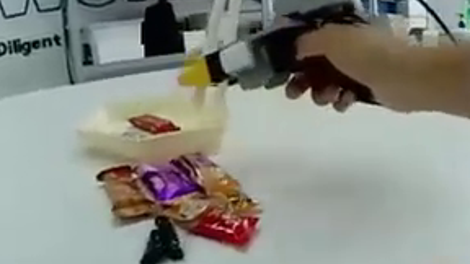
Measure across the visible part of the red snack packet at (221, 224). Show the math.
Physical size ≈ 4.2 cm
Edge pixels: (198, 219), (254, 233)
Apparent size = √((254 - 198)² + (233 - 219)²) = 58 px
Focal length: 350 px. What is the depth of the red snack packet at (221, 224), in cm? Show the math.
Distance = focal length × physical size / apparent size = 350 × 4.2 / 58 = 25.3 cm
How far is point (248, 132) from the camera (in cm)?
46.5
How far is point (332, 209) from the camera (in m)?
0.260
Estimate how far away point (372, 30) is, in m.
0.235
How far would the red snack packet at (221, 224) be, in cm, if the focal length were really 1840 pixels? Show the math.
Distance = focal length × physical size / apparent size = 1840 × 4.2 / 58 = 133.2 cm
